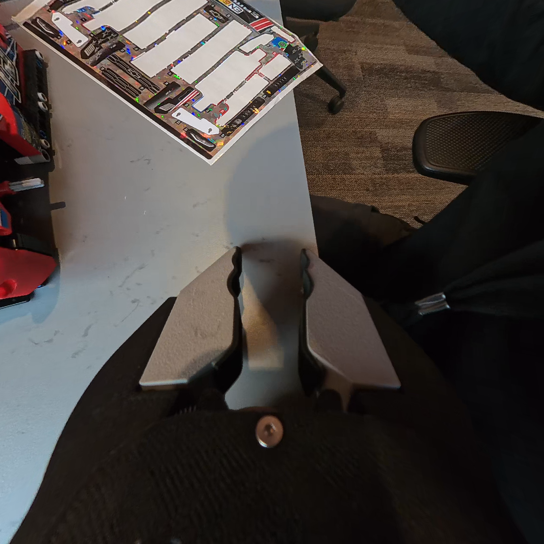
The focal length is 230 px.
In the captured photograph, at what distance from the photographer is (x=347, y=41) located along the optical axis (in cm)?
122.3

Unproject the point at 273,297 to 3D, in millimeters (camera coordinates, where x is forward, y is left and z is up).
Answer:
(150, -1, -17)

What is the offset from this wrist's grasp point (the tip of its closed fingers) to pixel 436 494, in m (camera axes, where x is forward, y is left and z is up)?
(-0.111, -0.030, -0.055)

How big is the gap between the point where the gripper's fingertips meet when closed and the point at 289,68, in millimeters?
174

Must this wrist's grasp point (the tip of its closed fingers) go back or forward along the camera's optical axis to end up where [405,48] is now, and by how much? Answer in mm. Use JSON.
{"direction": "forward", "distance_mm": 1117}

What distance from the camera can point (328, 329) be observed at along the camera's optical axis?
3.11 inches

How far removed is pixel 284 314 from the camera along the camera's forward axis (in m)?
0.148

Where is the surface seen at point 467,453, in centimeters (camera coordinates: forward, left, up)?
(5.0, -4.3, -4.0)

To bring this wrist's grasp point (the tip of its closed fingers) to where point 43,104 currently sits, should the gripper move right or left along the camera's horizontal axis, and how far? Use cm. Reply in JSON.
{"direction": "left", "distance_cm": 15.8}

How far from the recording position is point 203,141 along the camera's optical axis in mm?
174

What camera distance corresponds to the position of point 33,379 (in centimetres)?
12.3

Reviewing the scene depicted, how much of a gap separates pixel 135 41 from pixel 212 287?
235 mm

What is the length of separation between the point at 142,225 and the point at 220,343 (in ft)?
0.386

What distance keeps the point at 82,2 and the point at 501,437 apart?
422 mm

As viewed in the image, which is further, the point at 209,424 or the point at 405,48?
the point at 405,48

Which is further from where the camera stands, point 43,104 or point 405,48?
point 405,48

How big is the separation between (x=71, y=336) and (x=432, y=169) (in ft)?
1.065

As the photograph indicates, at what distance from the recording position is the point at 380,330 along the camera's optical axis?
0.079 metres

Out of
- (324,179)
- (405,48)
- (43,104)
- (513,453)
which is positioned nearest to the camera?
(513,453)

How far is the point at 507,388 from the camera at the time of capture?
0.386 ft

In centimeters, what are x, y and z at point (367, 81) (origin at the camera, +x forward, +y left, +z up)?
(116.7, -48.9, 97.4)

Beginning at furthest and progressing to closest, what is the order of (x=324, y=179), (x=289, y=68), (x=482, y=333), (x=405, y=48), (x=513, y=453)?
(x=405, y=48) > (x=324, y=179) > (x=289, y=68) > (x=482, y=333) > (x=513, y=453)

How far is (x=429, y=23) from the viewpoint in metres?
0.221

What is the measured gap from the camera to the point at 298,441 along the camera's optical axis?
4.8cm

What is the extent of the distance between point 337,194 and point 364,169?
0.630ft

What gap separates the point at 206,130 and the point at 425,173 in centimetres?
21.7

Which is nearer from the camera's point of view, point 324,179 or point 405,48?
point 324,179
